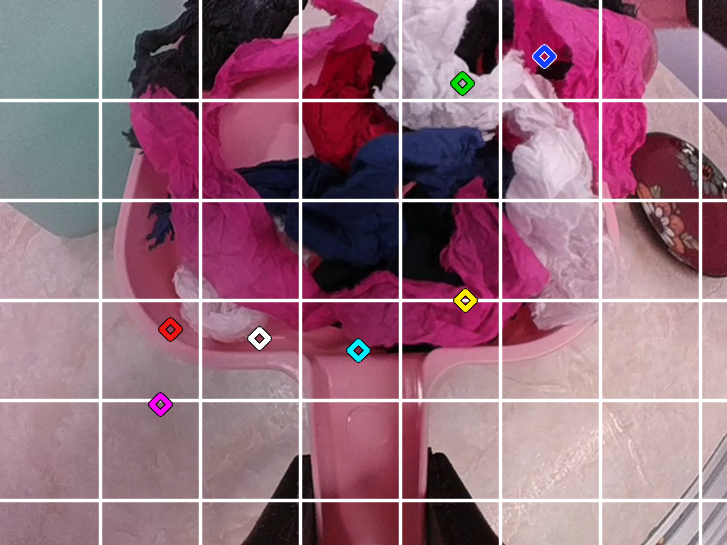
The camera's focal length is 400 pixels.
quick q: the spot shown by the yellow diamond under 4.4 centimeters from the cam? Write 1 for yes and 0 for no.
0
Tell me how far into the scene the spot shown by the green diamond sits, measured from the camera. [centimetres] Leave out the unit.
8.8
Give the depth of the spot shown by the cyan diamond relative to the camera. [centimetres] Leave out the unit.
9.2
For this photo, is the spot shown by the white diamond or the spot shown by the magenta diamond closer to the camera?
spot shown by the white diamond
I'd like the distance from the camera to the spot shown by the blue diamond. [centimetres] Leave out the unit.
8.7
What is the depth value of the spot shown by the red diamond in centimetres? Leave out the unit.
9.4
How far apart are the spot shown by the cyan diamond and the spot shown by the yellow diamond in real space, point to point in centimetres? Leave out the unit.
2.7
